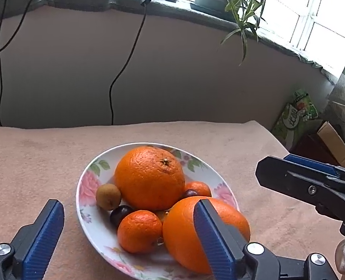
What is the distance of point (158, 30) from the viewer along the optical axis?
42.6cm

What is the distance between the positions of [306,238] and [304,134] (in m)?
0.621

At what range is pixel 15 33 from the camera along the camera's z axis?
0.281m

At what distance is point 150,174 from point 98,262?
0.318 feet

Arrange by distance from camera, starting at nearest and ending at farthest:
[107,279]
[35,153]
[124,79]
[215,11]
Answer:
[107,279] < [35,153] < [124,79] < [215,11]

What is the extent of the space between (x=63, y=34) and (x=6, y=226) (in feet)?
1.062

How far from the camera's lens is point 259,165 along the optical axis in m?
0.133

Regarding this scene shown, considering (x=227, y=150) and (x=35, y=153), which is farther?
(x=227, y=150)

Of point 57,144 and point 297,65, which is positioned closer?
point 57,144

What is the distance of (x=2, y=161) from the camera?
22.3 centimetres

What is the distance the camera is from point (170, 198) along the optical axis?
0.222 m

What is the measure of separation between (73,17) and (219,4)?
360mm

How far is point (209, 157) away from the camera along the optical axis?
365mm

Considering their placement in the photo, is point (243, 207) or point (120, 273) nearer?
point (120, 273)

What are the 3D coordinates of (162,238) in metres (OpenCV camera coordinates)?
(-0.007, 0.083, 0.184)

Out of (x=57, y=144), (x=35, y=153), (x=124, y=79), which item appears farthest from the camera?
(x=124, y=79)

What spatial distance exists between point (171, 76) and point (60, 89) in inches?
9.47

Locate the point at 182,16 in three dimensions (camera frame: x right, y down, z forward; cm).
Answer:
(3.0, -25.4, 43.4)

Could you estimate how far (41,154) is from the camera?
257mm

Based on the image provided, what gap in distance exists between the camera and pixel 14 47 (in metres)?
0.308

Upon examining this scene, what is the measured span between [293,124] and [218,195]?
2.260ft

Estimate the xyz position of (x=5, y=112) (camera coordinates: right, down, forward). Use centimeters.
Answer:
(-32.2, -5.7, 36.4)

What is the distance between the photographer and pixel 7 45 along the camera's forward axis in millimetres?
277
